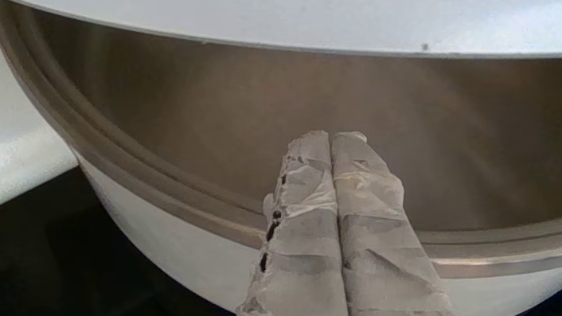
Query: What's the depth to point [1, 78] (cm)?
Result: about 19.2 centimeters
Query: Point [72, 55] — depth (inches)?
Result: about 8.2 inches
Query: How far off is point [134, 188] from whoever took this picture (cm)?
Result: about 15.0 centimeters
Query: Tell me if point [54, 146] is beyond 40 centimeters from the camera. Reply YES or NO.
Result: NO
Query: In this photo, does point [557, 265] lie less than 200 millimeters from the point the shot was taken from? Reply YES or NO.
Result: YES
